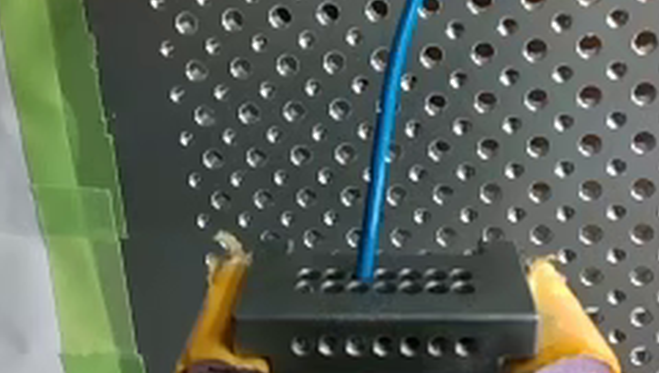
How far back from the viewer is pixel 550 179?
0.335 metres

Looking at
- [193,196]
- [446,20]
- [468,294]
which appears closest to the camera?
[468,294]

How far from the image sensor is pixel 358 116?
342 millimetres

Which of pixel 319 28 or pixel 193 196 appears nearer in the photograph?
pixel 319 28

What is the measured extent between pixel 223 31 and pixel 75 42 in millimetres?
67

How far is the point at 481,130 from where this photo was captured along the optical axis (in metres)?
0.333

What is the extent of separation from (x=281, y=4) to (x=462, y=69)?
0.252 feet

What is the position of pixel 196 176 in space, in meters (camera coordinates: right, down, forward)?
(-0.060, -0.004, 0.374)

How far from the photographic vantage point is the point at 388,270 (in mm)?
119

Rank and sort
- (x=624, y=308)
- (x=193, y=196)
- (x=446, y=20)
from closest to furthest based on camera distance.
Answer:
(x=446, y=20)
(x=624, y=308)
(x=193, y=196)

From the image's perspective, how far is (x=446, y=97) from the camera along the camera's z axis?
1.085ft

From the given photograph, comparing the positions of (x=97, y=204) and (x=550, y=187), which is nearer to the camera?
(x=550, y=187)

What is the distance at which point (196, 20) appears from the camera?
34.2 cm

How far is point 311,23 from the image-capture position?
13.01 inches

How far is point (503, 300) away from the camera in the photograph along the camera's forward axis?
11.0cm

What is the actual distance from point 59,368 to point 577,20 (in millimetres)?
307

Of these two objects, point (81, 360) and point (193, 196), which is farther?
point (81, 360)

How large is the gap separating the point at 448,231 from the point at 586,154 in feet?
0.221

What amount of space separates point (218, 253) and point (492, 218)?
0.127 m

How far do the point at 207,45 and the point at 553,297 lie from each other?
0.250 meters

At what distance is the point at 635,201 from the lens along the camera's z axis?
33.1 centimetres

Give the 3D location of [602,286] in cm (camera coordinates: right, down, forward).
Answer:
(11.7, 4.3, 34.9)

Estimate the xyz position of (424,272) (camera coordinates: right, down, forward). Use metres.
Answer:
(0.014, 0.012, 0.118)
